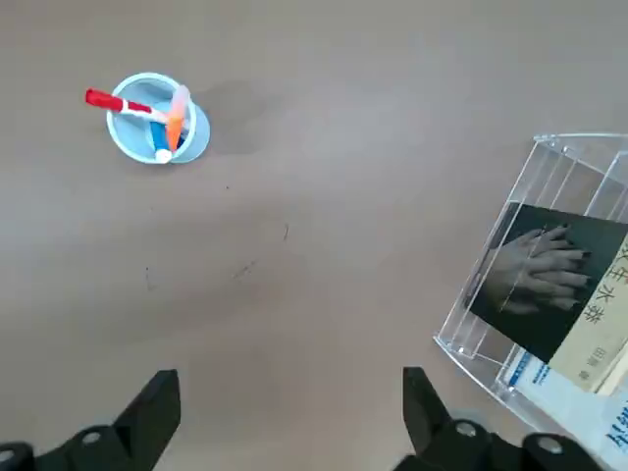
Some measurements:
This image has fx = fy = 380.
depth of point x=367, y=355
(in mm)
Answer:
548 mm
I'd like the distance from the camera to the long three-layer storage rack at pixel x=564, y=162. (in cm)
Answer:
51.4 cm
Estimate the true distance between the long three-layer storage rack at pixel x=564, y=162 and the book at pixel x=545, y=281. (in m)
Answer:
0.189 m
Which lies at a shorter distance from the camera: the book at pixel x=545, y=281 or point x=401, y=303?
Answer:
The book at pixel x=545, y=281
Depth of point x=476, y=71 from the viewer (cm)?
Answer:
49.1 cm
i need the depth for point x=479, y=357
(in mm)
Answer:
555 mm
